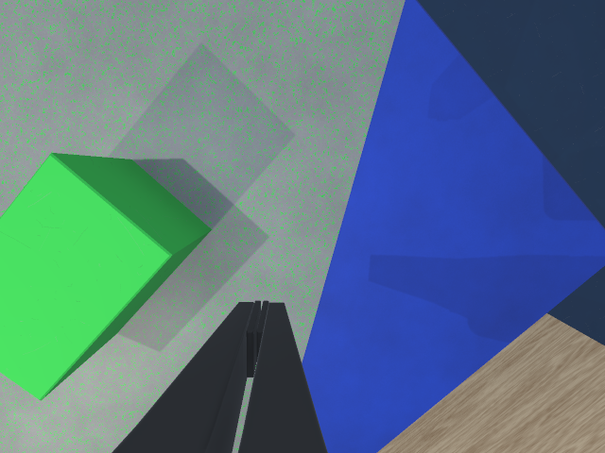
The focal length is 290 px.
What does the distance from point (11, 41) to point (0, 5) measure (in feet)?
0.063

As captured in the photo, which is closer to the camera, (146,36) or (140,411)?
(146,36)

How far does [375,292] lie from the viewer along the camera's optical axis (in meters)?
0.204

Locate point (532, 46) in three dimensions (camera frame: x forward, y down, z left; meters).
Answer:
(0.743, -0.458, -0.585)

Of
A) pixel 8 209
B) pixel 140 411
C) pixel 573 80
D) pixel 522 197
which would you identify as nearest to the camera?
pixel 8 209

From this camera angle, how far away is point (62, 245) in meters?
0.131

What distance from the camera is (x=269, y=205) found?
19.2 centimetres

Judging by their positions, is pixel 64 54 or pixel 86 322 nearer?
pixel 86 322

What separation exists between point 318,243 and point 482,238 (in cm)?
11.2

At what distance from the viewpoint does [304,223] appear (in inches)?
7.65

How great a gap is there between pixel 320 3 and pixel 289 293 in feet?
0.597

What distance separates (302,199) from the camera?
0.192 metres

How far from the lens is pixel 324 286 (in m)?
0.203

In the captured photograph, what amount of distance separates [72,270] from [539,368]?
1.940 ft

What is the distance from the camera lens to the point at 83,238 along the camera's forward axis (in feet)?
0.429

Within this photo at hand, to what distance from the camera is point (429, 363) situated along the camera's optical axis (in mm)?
215

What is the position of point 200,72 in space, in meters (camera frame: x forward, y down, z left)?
(0.177, -0.094, 0.062)
